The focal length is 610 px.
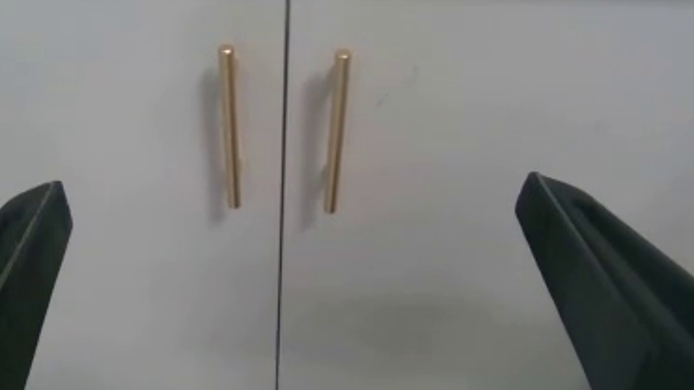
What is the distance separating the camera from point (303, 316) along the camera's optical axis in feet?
2.01

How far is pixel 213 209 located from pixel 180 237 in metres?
0.05

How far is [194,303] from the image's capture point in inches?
23.28

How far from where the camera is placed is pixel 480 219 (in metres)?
0.54

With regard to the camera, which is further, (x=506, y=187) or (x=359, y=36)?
(x=506, y=187)

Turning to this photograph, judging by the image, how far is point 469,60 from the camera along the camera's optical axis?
1.423 ft

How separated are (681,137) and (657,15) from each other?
11.3cm

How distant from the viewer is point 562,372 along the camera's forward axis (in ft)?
2.33

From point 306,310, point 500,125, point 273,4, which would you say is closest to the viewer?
point 273,4

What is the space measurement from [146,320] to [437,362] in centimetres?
31.9

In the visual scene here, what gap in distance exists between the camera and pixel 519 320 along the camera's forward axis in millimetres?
639

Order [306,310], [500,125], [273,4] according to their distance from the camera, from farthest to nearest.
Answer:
[306,310]
[500,125]
[273,4]

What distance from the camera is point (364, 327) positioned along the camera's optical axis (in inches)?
24.85

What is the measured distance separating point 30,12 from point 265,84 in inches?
6.46

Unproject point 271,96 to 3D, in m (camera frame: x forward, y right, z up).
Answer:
(0.439, -0.056, 0.071)

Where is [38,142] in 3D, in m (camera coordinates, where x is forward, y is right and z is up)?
(0.453, -0.243, 0.042)

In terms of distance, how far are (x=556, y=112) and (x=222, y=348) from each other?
40.0 centimetres

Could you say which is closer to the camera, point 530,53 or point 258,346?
point 530,53

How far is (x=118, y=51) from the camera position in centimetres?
40.5

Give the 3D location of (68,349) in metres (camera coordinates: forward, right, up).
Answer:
(0.634, -0.310, -0.172)

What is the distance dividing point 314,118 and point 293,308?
0.23 metres

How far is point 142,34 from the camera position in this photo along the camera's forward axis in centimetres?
39.9

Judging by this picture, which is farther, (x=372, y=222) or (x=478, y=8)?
(x=372, y=222)
